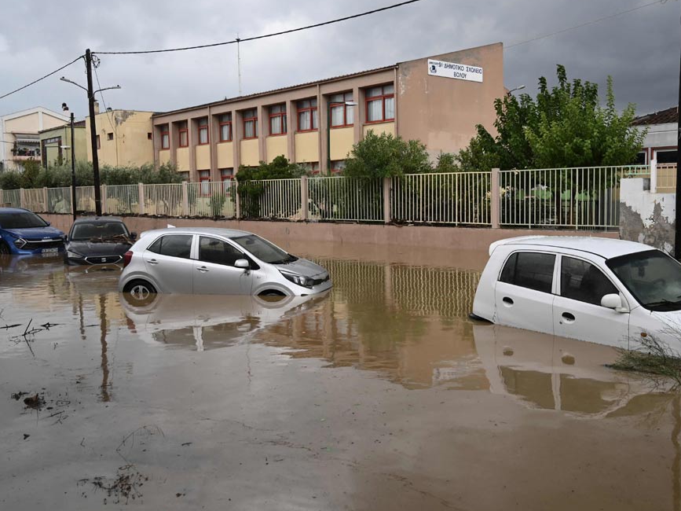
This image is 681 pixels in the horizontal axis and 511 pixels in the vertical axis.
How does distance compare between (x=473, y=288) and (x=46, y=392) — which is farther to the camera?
(x=473, y=288)

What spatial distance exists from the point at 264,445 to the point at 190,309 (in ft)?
20.2

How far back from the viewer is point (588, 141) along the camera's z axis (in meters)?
17.7

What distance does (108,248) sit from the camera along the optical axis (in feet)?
59.5

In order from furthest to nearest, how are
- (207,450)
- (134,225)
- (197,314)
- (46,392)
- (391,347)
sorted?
(134,225), (197,314), (391,347), (46,392), (207,450)

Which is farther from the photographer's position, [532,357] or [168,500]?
[532,357]

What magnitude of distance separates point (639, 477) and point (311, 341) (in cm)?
506

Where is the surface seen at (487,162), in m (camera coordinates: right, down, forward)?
(4.37, -2.77, 20.95)

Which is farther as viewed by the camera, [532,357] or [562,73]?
[562,73]

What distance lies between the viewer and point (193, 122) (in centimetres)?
4412

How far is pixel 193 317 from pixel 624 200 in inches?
424

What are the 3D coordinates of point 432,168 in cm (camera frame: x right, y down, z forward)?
(306, -288, 2347)

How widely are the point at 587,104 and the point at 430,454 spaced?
1648 cm

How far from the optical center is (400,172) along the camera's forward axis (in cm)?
2237

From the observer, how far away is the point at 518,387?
678 cm

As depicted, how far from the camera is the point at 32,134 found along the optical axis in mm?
73858

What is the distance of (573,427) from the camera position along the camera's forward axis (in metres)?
5.62

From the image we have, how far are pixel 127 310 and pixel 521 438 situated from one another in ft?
25.9

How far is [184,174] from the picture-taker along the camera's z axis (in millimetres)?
45353

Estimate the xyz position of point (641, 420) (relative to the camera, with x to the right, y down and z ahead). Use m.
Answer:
(2.45, 1.35, 5.70)

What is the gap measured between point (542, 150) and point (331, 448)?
14.6 meters

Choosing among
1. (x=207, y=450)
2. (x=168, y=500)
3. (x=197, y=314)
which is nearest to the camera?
(x=168, y=500)

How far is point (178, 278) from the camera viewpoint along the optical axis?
40.1 ft
